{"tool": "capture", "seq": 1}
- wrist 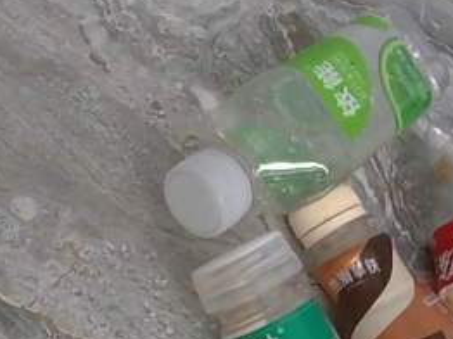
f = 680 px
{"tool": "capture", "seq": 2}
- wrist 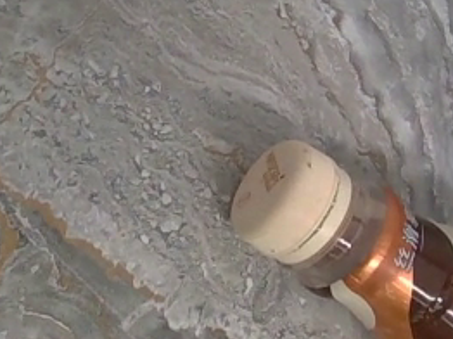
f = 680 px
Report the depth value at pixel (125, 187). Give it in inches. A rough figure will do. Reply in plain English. The camera is 7 in from pixel (125, 187).
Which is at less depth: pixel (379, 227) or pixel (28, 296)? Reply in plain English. pixel (28, 296)
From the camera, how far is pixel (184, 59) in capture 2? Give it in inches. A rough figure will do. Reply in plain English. I'd estimate 8 in.
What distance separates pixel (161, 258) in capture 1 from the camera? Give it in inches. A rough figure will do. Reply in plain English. Its depth is about 11 in.
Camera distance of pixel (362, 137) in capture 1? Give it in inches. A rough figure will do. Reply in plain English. The camera is 12 in from pixel (362, 137) in capture 1.
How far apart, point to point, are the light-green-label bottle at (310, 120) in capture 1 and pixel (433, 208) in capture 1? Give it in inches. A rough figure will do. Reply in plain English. ~6 in
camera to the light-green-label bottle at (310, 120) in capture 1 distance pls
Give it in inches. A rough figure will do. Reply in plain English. Somewhere near 11 in.
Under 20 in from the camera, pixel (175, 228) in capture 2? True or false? true
